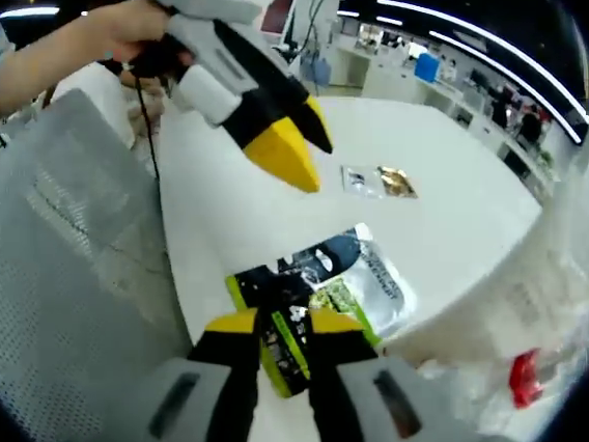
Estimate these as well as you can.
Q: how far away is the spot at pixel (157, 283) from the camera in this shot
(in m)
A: roughly 0.171 m
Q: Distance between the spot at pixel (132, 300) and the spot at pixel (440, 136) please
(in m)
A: roughly 0.776 m
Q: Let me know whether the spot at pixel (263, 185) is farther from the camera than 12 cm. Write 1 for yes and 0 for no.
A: 1
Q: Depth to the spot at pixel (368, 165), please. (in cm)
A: roughly 32.8 cm
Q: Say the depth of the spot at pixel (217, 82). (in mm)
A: roughly 83 mm
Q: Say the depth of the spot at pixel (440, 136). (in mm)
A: roughly 520 mm
